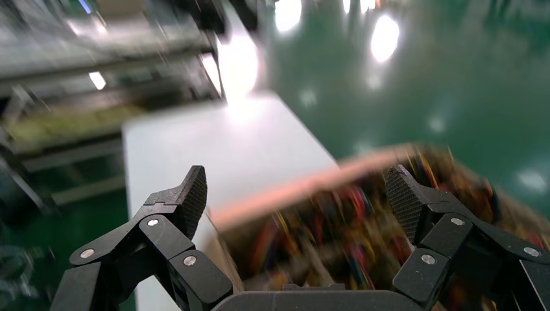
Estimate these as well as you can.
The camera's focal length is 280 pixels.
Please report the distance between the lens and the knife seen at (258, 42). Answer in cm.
Knife not found
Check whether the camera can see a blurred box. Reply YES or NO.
YES
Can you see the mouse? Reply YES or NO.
NO
